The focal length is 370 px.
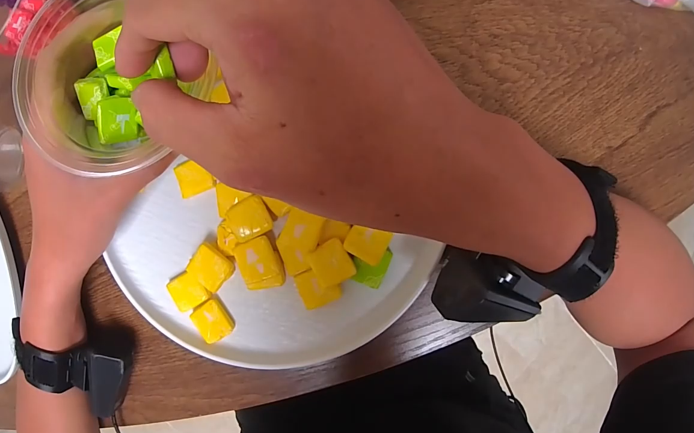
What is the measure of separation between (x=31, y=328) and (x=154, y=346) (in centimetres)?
9.5

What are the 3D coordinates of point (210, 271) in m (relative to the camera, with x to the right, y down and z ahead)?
(-0.079, 0.032, 0.203)

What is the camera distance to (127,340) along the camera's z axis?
0.23m

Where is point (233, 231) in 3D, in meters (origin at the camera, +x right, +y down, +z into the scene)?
(-0.066, 0.009, 0.208)

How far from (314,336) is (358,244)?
6.5 cm

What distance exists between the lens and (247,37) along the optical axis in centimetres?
7.4

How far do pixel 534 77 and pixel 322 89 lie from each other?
19.9 centimetres

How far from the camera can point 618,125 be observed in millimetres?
215

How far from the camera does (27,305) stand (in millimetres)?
172

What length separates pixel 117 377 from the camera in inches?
8.03

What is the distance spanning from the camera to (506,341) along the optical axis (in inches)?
39.60

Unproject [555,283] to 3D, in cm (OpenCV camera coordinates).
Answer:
(9.4, 3.0, 14.5)

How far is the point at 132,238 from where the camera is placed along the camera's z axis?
0.702 feet

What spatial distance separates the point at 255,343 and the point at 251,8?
19.6 cm

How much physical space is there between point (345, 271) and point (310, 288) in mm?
23

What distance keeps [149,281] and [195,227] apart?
0.161 feet

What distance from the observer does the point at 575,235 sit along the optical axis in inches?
5.00

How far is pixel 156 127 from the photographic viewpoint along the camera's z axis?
105 mm
